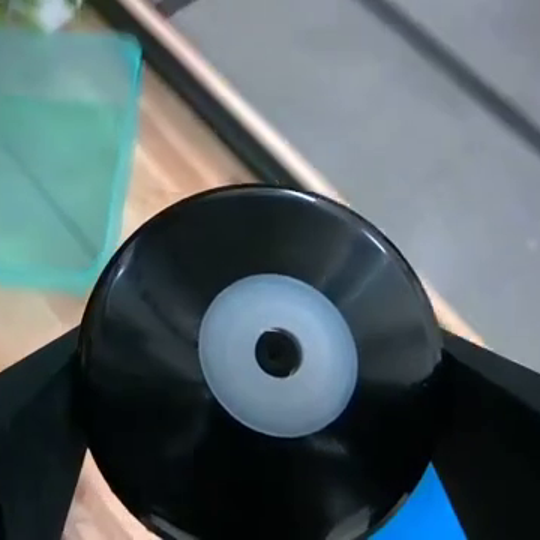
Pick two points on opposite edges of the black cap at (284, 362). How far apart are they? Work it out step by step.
Actual size ≈ 6.3 cm
Endpoints: (81, 362), (438, 362)
Apparent size = 438 − 81 = 357 px
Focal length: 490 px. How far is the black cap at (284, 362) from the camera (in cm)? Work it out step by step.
Distance from the camera = focal length × actual size / apparent size = 490 × 6.3 / 357 = 8.6 cm
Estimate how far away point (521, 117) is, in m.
1.479
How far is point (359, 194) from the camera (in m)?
1.356
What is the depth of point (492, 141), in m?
1.443
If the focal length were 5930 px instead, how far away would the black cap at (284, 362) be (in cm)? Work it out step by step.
Distance from the camera = focal length × actual size / apparent size = 5930 × 6.3 / 357 = 104.6 cm
